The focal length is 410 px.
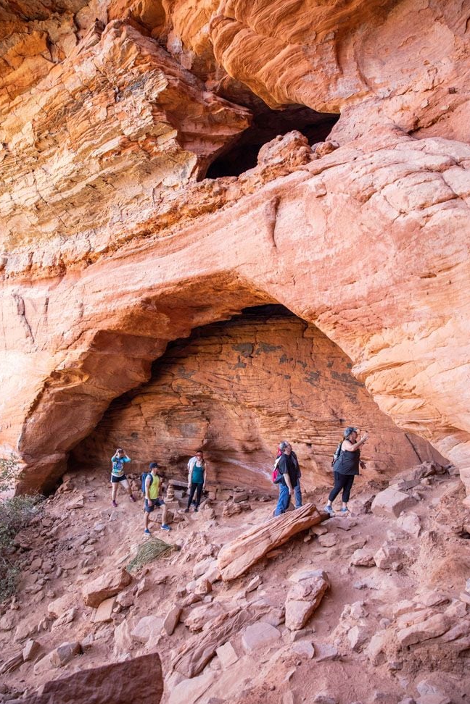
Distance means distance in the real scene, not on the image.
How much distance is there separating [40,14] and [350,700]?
38.6 feet

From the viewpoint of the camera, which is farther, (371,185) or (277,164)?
(277,164)

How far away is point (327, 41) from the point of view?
19.2 ft

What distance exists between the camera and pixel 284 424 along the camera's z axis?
925 centimetres

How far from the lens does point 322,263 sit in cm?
553

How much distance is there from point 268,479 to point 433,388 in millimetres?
6130

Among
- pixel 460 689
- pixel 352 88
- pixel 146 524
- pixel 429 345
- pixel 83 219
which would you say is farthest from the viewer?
pixel 83 219

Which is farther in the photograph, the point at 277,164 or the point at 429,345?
the point at 277,164

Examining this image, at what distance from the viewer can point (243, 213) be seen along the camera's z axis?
253 inches

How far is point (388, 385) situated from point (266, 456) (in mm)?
5442

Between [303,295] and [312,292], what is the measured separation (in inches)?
5.7

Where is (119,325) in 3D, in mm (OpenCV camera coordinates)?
(-2311, -530, 8221)

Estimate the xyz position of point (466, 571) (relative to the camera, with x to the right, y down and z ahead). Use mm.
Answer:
(2155, 2046, 3866)

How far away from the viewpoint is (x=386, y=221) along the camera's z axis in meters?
4.87

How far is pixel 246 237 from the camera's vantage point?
6304 mm

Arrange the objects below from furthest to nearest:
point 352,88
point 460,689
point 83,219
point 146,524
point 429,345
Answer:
point 83,219
point 146,524
point 352,88
point 429,345
point 460,689

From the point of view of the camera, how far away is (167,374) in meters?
10.2

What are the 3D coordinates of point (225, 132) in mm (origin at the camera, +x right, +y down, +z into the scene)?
(-188, -4234, 7902)

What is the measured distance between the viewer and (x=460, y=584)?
376cm

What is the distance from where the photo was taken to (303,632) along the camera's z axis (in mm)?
3832

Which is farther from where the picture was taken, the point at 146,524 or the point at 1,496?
the point at 1,496

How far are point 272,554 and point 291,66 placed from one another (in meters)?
6.87

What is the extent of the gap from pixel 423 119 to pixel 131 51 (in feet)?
17.1
